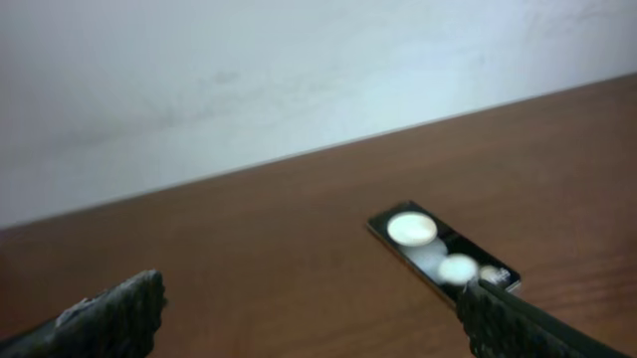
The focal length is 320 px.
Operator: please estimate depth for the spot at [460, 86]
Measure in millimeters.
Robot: 607 mm, roughly.
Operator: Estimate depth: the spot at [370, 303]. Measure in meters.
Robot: Somewhere near 0.322 m.
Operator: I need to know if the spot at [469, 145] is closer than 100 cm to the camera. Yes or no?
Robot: yes
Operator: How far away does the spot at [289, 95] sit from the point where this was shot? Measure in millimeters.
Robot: The camera is 569 mm from the spot at [289, 95].
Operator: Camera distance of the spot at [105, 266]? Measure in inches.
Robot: About 18.0 in from the camera.
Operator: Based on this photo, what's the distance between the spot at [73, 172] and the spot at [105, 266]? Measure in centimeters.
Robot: It's about 22.9 cm.
